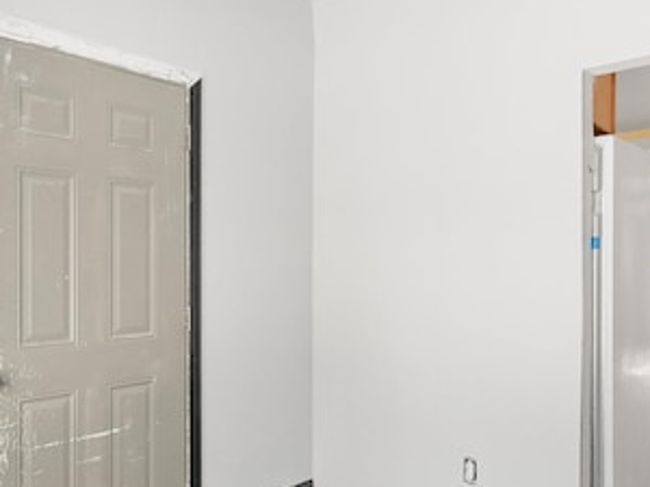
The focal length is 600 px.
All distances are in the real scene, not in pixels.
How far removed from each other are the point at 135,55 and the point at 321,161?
1.32 m

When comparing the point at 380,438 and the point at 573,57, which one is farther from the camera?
the point at 380,438

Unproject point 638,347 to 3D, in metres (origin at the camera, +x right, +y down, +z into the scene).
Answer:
(1.46, 0.50, 3.18)

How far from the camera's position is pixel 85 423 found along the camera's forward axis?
7.95 ft

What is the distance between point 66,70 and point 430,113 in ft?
5.86

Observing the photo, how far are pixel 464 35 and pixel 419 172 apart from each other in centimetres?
68

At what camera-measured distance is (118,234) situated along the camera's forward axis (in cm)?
257

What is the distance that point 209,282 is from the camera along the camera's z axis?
2981 millimetres

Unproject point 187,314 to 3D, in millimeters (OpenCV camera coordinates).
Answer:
(-690, 352, 2875)

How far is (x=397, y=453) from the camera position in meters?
3.26

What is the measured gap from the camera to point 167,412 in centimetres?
276

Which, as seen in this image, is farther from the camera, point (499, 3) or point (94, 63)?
point (499, 3)

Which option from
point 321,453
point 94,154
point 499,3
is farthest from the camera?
point 321,453

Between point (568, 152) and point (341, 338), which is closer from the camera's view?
point (568, 152)

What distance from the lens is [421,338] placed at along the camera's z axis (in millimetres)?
3199

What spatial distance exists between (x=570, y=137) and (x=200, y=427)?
7.00ft

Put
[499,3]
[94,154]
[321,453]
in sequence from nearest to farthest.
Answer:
[94,154], [499,3], [321,453]

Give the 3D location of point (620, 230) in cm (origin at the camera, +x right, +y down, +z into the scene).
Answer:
(127, -6, 293)

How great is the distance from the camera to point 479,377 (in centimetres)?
301

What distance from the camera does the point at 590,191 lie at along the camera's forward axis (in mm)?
2812

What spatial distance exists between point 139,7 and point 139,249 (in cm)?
112

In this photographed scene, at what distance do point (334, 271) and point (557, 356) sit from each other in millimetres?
1232

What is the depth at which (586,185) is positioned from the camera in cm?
277
